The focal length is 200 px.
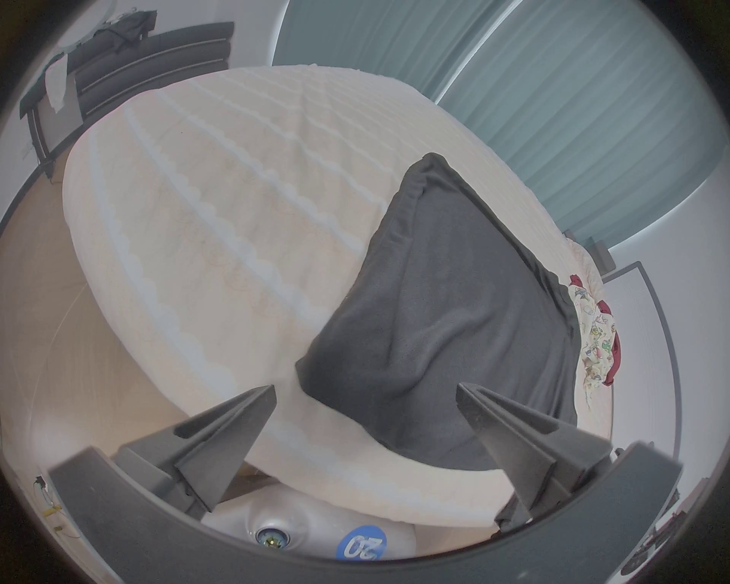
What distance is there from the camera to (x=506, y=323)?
236mm

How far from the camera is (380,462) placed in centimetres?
11.9

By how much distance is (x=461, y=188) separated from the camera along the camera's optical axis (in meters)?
0.330

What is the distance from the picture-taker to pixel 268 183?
175 millimetres

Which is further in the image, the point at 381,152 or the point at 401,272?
the point at 381,152

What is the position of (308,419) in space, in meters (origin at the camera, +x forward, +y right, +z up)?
(0.115, -0.037, -0.085)

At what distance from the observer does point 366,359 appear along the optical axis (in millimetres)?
138

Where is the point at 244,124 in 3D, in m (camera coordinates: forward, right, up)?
(0.196, -0.167, 0.234)

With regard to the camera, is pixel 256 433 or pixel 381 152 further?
pixel 381 152

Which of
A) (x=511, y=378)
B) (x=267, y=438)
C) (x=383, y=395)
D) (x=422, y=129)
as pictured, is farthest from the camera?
(x=422, y=129)

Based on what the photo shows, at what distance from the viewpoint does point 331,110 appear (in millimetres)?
291

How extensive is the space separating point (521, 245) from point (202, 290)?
0.521 m

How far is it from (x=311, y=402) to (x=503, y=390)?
0.213 m

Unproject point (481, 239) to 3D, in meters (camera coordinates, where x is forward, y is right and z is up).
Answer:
(0.291, 0.194, 0.087)

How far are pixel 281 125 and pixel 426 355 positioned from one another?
13.70 inches

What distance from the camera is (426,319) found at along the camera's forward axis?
177 millimetres

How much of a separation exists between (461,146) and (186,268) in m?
0.793

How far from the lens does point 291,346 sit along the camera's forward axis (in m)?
0.130

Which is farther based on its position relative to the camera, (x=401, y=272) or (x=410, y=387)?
(x=401, y=272)

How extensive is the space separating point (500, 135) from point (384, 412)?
5.476ft

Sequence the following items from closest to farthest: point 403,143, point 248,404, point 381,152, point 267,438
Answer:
point 248,404, point 267,438, point 381,152, point 403,143

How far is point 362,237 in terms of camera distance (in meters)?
0.194

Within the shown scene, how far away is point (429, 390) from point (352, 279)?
0.375ft
